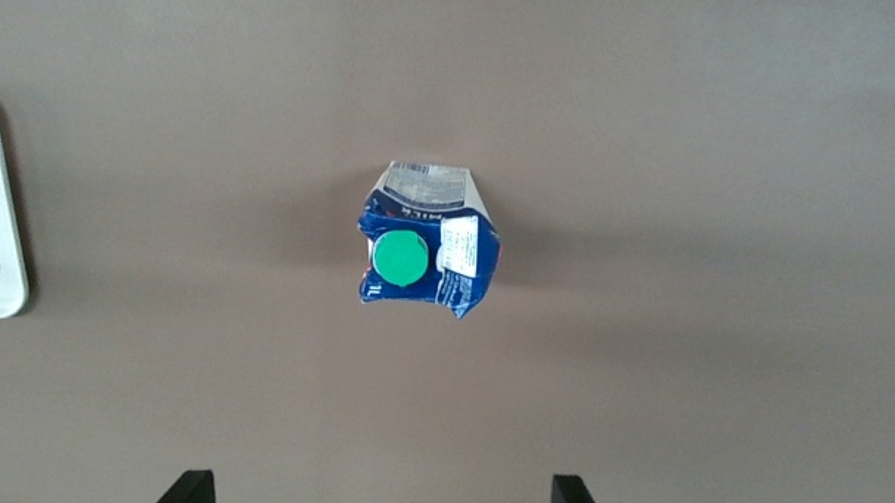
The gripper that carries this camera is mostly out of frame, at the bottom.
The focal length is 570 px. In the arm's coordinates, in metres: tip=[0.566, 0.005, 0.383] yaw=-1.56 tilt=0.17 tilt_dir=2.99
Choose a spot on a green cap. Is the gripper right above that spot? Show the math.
Green cap: pixel (401, 255)
Spot straight below the gripper: (413, 295)
Offset right in the picture ≈ -0.007 m
Offset up in the picture ≈ 0.024 m
Picture right, in the arm's axes = (cos(yaw), sin(yaw)) = (cos(-1.56), sin(-1.56)) = (0.011, -1.000)
Picture up, in the arm's axes = (-sin(yaw), cos(yaw)) = (1.000, 0.011)
Move = offset right · picture right + offset up · picture up = -0.007 · (0.011, -1.000) + 0.024 · (1.000, 0.011) = (0.024, 0.007) m
New position = tip + move = (0.566, 0.005) + (0.024, 0.007) = (0.590, 0.012) m
Distance to move = √(0.024² + 0.007²) = 0.025 m
Lined up (within 0.02 m)? 0.025 ≥ 0.02, so no
